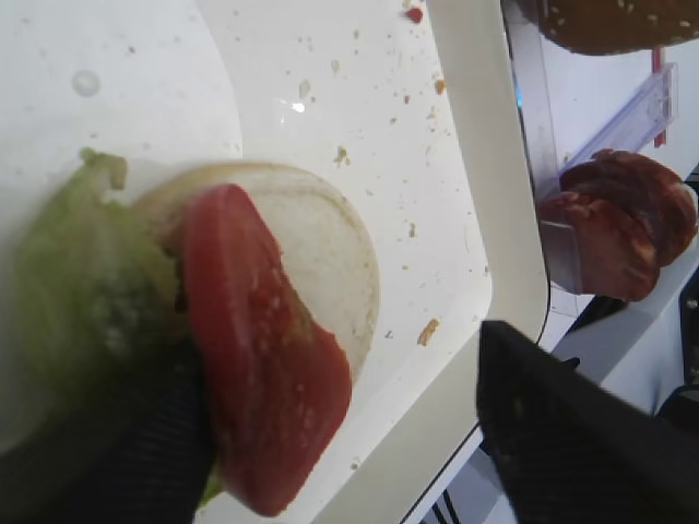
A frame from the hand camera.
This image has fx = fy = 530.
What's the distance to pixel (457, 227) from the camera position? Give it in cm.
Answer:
~22.8 centimetres
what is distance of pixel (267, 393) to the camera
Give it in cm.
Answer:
~10.2 centimetres
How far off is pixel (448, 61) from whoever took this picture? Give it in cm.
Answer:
~19.8 centimetres
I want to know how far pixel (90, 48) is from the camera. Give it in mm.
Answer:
~122 millimetres
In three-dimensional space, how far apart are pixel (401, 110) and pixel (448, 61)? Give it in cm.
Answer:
~2.7 centimetres
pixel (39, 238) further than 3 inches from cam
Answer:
yes
